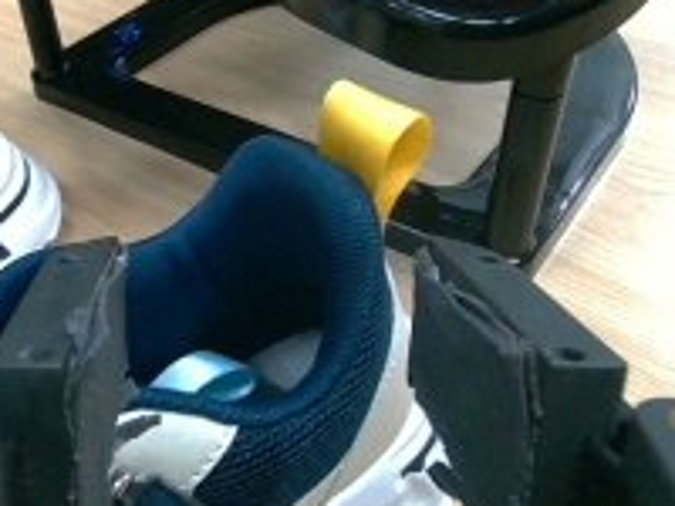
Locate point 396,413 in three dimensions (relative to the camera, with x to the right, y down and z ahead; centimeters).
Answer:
(1.3, 3.8, 18.0)

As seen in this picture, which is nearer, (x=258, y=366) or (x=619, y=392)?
(x=619, y=392)

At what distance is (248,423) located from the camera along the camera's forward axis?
135mm

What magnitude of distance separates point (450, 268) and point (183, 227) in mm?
96

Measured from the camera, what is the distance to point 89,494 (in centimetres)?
7.5

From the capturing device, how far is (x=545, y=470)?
0.253 feet

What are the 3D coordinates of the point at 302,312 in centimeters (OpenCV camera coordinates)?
(-0.9, 1.4, 17.0)

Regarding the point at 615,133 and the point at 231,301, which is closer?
the point at 231,301

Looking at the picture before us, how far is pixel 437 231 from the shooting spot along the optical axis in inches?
11.01

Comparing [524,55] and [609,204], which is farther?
[609,204]

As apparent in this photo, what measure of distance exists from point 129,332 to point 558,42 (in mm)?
139

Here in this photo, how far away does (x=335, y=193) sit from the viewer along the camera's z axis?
0.15 meters

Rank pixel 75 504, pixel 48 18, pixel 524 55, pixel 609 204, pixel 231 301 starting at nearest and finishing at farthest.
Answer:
pixel 75 504, pixel 231 301, pixel 524 55, pixel 609 204, pixel 48 18

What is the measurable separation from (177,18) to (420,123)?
0.29 metres

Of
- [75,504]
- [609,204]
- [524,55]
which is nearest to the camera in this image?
[75,504]

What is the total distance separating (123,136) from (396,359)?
224 millimetres

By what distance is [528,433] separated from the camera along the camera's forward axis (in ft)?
0.25

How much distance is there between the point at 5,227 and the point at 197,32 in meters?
0.20

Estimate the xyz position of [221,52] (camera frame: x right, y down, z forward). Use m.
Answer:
(-0.065, -0.111, 0.401)

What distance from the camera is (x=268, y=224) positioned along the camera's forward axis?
166 millimetres

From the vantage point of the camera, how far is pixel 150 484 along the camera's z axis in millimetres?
123

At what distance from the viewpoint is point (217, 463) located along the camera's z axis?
13.1 cm

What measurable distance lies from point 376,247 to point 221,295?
0.05 metres
